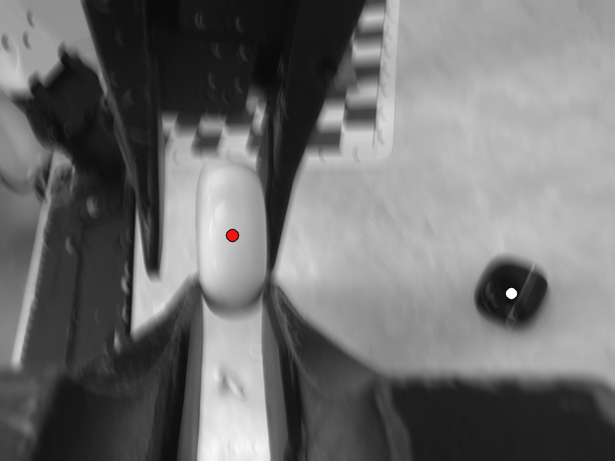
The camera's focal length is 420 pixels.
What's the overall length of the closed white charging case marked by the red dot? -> Around 5 cm.
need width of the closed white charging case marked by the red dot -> Around 2 cm.
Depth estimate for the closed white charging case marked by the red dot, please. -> Around 13 cm.
